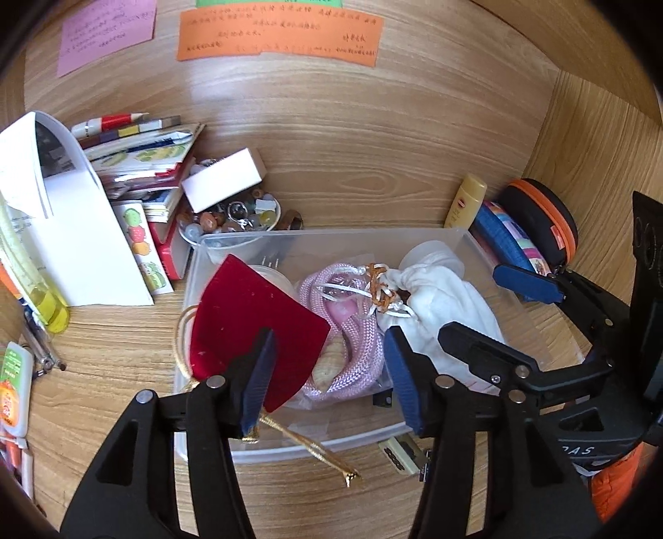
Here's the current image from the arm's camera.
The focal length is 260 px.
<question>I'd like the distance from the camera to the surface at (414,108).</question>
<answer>9.9 inches</answer>
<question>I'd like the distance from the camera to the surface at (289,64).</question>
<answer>7.6 inches</answer>
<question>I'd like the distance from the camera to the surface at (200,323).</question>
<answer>4.3 inches</answer>
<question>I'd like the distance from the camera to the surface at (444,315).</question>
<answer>5.3 inches</answer>
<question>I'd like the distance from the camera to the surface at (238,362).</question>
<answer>3.4 inches</answer>
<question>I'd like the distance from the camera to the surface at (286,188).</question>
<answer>11.7 inches</answer>
